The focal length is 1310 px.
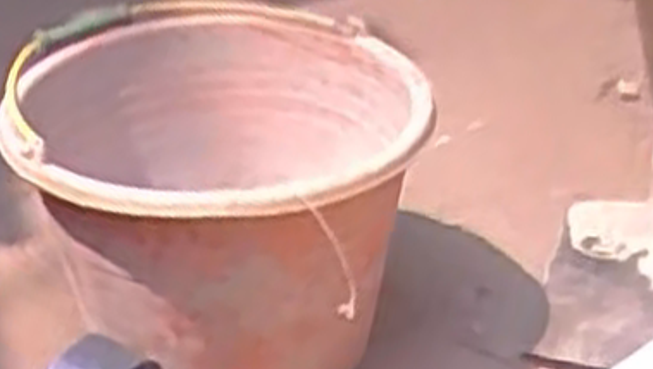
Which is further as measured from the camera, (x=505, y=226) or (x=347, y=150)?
(x=505, y=226)

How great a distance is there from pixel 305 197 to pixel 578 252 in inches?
13.20

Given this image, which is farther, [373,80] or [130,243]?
[373,80]

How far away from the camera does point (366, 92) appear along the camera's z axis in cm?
86.5

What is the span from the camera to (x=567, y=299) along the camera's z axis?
0.947m

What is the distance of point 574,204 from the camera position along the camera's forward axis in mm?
1003

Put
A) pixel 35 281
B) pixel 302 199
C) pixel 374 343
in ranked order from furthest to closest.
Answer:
pixel 35 281, pixel 374 343, pixel 302 199

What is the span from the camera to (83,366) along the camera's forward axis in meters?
0.756

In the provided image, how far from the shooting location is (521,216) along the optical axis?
104.5cm

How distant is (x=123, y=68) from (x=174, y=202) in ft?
0.752

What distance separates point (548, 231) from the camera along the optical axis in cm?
104.5

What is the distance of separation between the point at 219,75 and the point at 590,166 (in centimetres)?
29.0

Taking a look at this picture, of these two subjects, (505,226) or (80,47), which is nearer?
(80,47)

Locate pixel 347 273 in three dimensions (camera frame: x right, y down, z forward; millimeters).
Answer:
(12, 51, 765)

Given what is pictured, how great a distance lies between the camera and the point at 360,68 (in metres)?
0.849

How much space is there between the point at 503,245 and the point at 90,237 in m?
0.402

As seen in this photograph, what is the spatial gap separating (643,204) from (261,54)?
0.309m

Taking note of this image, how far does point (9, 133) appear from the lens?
0.798 meters

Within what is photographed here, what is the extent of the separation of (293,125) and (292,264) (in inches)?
8.50

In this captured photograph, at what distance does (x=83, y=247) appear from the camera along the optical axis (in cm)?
78.7

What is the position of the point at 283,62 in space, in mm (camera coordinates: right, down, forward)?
(-30, -86, 922)

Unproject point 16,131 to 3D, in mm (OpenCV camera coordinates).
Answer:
(-190, -32, 791)

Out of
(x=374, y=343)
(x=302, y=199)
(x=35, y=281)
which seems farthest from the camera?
(x=35, y=281)
